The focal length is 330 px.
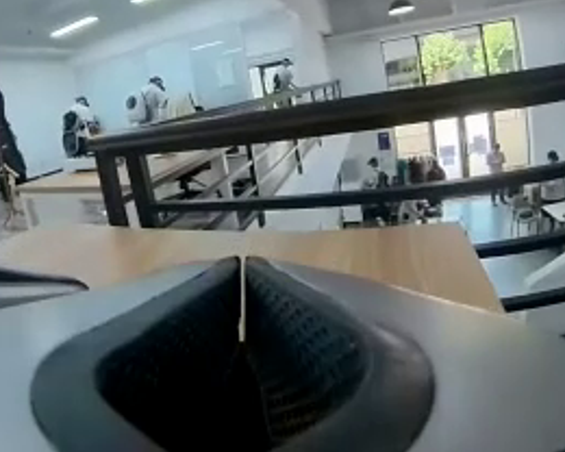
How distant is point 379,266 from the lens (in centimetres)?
57.0

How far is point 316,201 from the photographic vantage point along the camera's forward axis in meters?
0.839

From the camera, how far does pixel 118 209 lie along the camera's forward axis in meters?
1.022

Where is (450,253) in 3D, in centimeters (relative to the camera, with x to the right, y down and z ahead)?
(28.0, 5.7, 55.5)

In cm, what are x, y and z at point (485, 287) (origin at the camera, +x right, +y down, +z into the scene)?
(28.2, 10.1, 45.6)

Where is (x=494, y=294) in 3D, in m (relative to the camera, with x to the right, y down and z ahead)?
(0.286, 0.109, 0.441)

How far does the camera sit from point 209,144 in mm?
811

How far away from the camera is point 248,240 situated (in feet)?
2.414

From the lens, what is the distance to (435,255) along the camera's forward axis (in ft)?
1.848

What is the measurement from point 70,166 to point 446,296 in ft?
6.924

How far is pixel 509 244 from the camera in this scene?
77.8cm

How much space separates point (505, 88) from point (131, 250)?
2.925 ft

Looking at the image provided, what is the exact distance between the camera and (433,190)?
0.746m

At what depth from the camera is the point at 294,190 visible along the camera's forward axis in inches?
118.09
